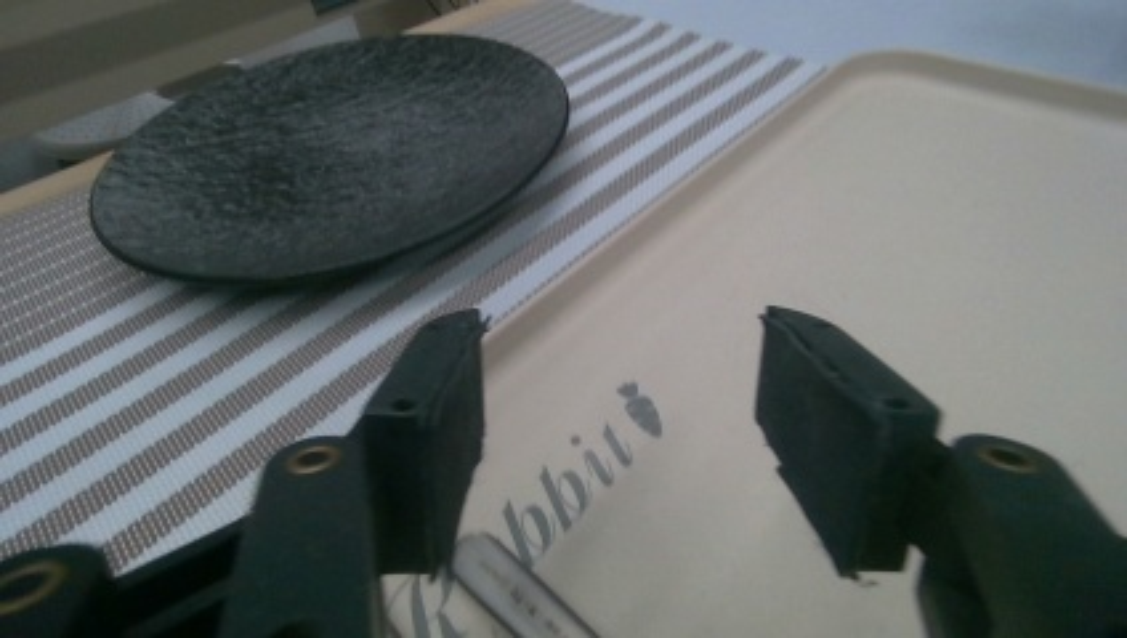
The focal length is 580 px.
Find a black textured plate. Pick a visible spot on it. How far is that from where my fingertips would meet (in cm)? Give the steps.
Where the fingertips would meet: at (614, 356), depth ≈ 11.4 cm
Black textured plate: at (330, 147), depth ≈ 27.6 cm
Ahead = object depth - fingertip depth = 27.6 - 11.4 = 16.2 cm
Right of the fingertips ≈ -12.2 cm
Down from the fingertips ≈ -8.9 cm
Straight-line distance = √(ahead² + right² + down²) = √(16.2² + (-12.2)² + (-8.9)²) = 22.1 cm
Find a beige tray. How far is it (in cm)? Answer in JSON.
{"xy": [934, 224], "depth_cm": 21.4}
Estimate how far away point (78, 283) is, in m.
0.23
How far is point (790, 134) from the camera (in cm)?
26.2
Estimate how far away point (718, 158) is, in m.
0.23
